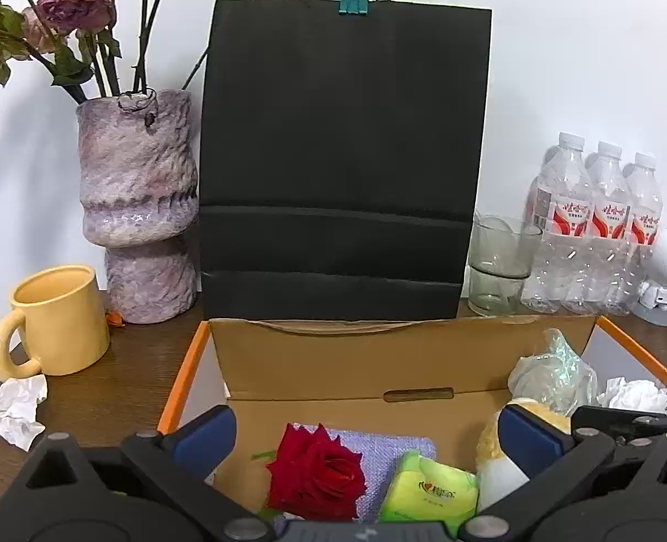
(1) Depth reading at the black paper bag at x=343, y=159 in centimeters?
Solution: 35.5 cm or so.
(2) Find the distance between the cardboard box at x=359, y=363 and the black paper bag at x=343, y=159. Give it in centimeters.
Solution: The distance is about 17.6 cm.
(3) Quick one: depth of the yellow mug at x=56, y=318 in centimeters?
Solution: The camera is 30.3 cm from the yellow mug at x=56, y=318.
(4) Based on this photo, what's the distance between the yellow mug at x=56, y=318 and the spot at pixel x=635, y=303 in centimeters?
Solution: Estimated: 70.8 cm.
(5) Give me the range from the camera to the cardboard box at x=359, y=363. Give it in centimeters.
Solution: 30.1 cm or so.
